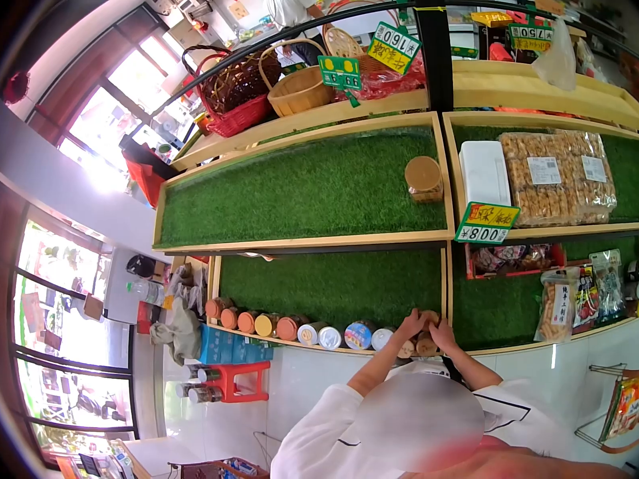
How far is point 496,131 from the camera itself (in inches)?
18.67

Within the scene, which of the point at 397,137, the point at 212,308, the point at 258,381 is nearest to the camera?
the point at 397,137

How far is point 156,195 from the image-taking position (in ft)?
3.22

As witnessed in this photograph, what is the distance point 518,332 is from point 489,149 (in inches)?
28.32

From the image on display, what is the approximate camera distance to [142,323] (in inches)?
96.63

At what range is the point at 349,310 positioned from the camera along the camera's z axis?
3.144ft

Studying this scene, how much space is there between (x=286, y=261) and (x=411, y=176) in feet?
2.56

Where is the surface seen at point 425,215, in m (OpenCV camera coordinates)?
(0.250, -0.056, 0.538)

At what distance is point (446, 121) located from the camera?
495mm

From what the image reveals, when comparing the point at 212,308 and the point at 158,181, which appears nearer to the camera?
the point at 158,181

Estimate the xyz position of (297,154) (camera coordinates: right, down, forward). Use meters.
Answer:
(-0.071, -0.258, 0.711)

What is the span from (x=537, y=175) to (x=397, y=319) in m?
0.70

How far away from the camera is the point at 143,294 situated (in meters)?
2.02

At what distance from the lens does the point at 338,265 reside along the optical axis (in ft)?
3.30

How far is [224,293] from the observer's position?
121.8cm

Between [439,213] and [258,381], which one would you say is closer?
[439,213]

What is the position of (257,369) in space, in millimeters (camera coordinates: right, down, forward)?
(-449, 907, 1511)

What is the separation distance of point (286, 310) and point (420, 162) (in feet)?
2.83

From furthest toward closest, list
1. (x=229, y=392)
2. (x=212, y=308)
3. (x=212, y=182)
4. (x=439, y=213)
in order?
(x=229, y=392)
(x=212, y=308)
(x=212, y=182)
(x=439, y=213)

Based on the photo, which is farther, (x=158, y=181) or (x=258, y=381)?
(x=258, y=381)

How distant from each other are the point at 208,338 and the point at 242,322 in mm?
404

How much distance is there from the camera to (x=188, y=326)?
1.12 metres

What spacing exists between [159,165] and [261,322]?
941 millimetres
